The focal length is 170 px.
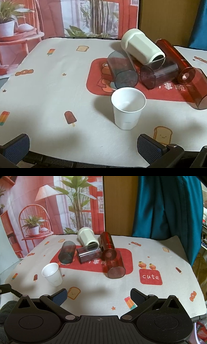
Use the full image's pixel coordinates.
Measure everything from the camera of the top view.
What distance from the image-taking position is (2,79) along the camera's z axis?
3.093 ft

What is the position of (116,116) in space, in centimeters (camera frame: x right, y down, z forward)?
(2.4, 6.1, 30.8)

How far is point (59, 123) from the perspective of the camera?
333mm

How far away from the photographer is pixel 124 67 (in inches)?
15.36

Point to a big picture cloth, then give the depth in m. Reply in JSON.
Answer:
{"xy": [31, 0], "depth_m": 0.674}

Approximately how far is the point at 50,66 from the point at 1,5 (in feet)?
1.652

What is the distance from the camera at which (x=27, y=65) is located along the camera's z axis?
50.3 centimetres

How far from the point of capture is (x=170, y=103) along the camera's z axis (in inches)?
15.21

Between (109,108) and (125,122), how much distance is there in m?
0.074

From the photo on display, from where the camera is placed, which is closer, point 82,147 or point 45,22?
point 82,147

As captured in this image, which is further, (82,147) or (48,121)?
(48,121)

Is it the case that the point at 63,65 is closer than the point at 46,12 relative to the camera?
Yes

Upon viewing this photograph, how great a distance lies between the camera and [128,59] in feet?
1.362

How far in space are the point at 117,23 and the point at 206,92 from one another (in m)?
0.580

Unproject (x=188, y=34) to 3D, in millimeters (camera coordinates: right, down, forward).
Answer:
(371, -218, 642)

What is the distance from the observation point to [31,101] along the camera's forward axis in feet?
1.237

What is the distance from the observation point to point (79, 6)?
731 millimetres

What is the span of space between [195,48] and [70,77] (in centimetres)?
55.0
